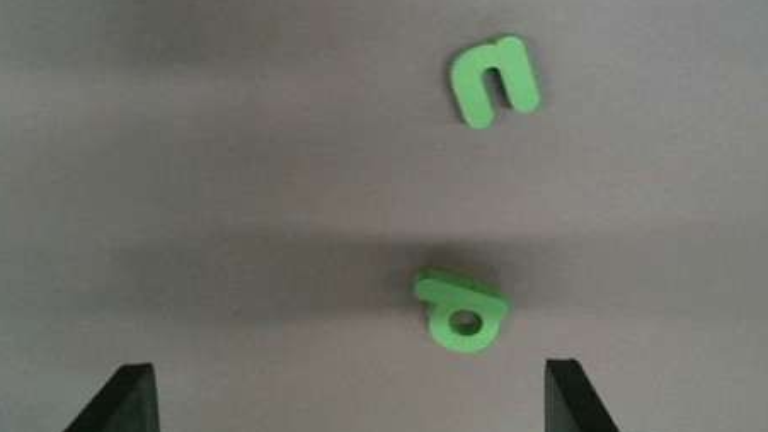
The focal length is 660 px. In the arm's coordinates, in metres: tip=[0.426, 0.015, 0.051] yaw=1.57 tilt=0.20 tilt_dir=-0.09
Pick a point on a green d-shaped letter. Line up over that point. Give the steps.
Green d-shaped letter: pixel (460, 308)
Spot straight below the gripper: (363, 256)
Gap right in the image ≈ 0.032 m
Gap up in the image ≈ -0.016 m
Image right, in the arm's axes = (cos(yaw), sin(yaw)) = (cos(1.57), sin(1.57)) = (0.001, 1.000)
Image up, in the arm's axes = (-sin(yaw), cos(yaw)) = (-1.000, 0.001)
Move = gap right × image right + gap up × image up = 0.032 × (0.001, 1.000) + (-0.016) × (-1.000, 0.001) = (0.016, 0.032) m
New position = tip + move = (0.426, 0.015) + (0.016, 0.032) = (0.442, 0.047) m
Length of the move = √(0.016² + 0.032²) = 0.036 m
Lined up to begin with (within 0.02 m)? 0.036 ≥ 0.02, so no
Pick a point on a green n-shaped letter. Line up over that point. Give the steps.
Green n-shaped letter: pixel (470, 79)
Spot straight below the gripper: (363, 256)
Gap right in the image ≈ 0.034 m
Gap up in the image ≈ 0.062 m
Image right, in the arm's axes = (cos(yaw), sin(yaw)) = (cos(1.57), sin(1.57)) = (0.001, 1.000)
Image up, in the arm's axes = (-sin(yaw), cos(yaw)) = (-1.000, 0.001)
Move = gap right × image right + gap up × image up = 0.034 × (0.001, 1.000) + 0.062 × (-1.000, 0.001) = (-0.062, 0.034) m
New position = tip + move = (0.426, 0.015) + (-0.062, 0.034) = (0.364, 0.049) m
Length of the move = √((-0.062)² + 0.034²) = 0.071 m
Lined up to begin with (within 0.02 m)? 0.071 ≥ 0.02, so no
